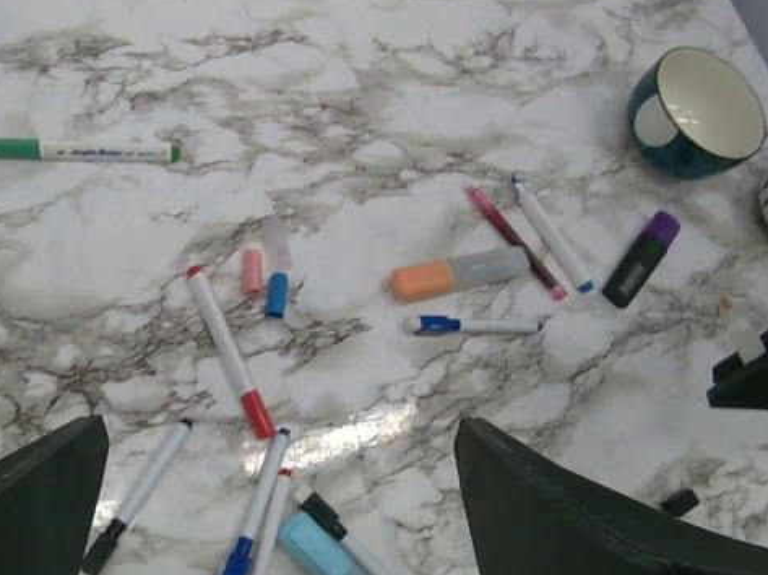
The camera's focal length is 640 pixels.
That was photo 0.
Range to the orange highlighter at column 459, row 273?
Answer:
0.467 m, roughly.
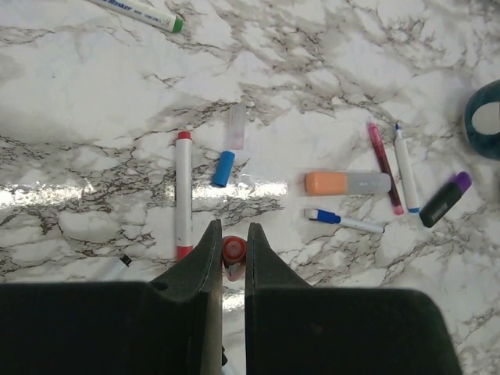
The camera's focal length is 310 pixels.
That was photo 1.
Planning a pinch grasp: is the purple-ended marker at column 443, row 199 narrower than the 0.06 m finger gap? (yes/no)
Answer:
yes
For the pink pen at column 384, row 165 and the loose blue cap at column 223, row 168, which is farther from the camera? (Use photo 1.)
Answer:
The pink pen lies farther out.
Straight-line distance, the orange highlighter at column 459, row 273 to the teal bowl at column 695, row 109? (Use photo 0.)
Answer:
Close to 0.272 m.
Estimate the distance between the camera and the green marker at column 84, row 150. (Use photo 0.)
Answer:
Estimated at 0.426 m.
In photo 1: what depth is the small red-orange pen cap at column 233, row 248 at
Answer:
Estimated at 0.109 m.
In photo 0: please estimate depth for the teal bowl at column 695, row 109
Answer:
Maybe 0.534 m.
